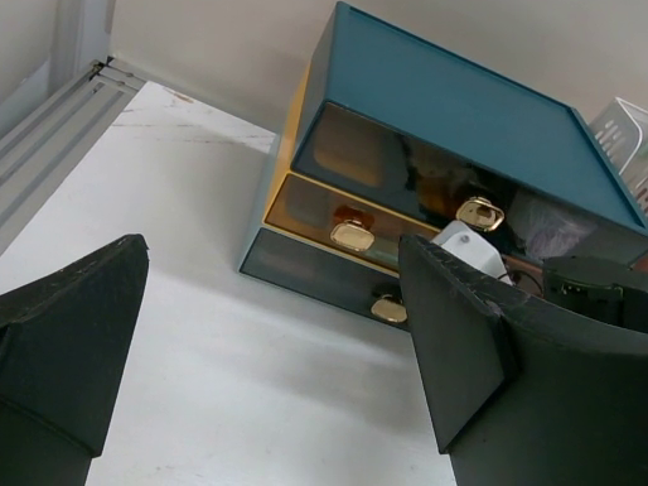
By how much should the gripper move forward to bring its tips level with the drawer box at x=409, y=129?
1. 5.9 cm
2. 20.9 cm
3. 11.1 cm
2
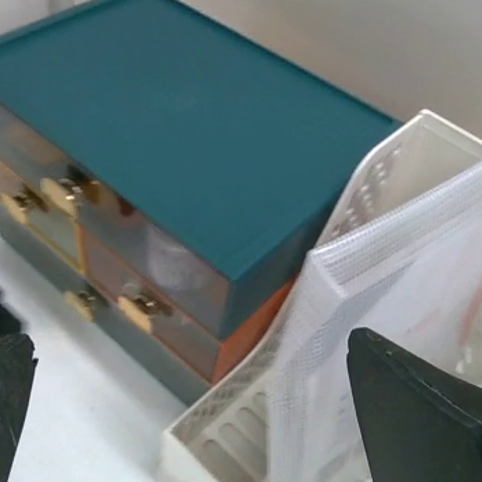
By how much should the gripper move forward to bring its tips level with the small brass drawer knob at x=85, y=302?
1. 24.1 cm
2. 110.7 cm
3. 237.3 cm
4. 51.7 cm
1
